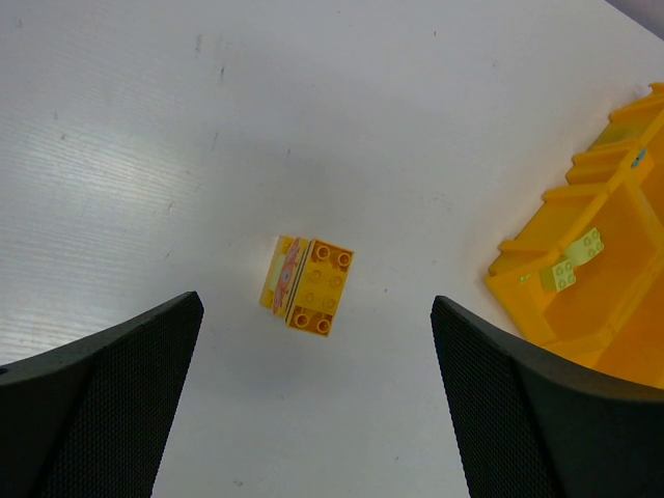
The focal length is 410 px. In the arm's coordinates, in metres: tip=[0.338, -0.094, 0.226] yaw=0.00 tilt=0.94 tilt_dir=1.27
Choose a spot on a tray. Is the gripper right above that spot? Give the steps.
Tray: at (510, 278)
Going straight down, the gripper lands at: (229, 271)
Gap right in the image ≈ 0.276 m
Gap up in the image ≈ -0.007 m
Image right, in the arm's axes = (cos(yaw), sin(yaw)) = (cos(0.00), sin(0.00)) = (1.000, 0.000)
Image up, in the arm's axes = (-sin(yaw), cos(yaw)) = (0.000, 1.000)
Move = gap right × image right + gap up × image up = 0.276 × (1.000, 0.000) + (-0.007) × (0.000, 1.000) = (0.276, -0.007) m
Goal = tip + move = (0.338, -0.094) + (0.276, -0.007) = (0.614, -0.101) m
Distance to move = √(0.276² + (-0.007)²) = 0.276 m
Lined up (within 0.02 m)? 0.276 ≥ 0.02, so no
